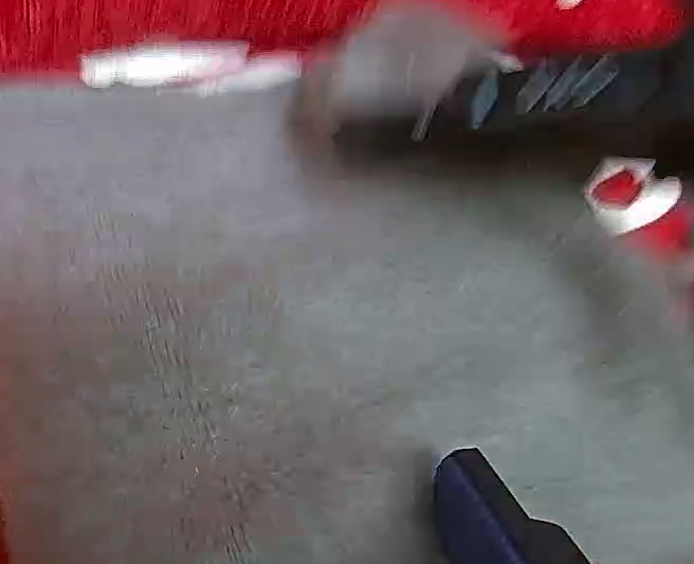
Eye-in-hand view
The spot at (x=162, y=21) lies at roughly 0.311 m from the camera.
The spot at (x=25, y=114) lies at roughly 0.241 m from the camera.
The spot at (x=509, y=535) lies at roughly 0.093 m from the camera.
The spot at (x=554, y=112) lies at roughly 0.134 m from the camera.
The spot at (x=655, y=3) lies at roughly 0.484 m from the camera.
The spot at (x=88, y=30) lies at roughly 0.294 m from the camera.
